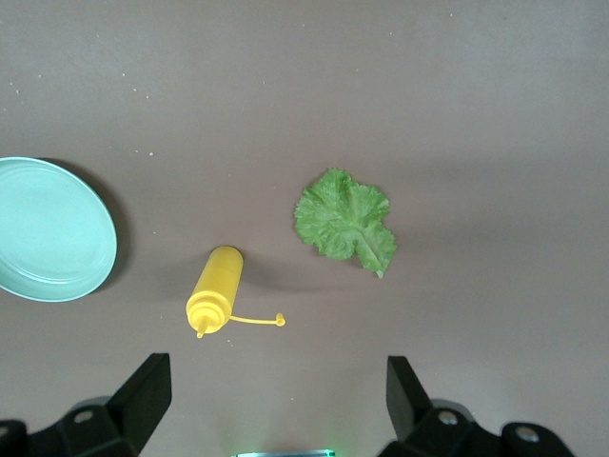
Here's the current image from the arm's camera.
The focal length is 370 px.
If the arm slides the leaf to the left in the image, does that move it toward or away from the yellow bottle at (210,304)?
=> toward
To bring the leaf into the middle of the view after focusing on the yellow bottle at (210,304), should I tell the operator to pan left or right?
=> right
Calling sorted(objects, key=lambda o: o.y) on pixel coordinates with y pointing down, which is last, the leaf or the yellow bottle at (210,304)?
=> the yellow bottle
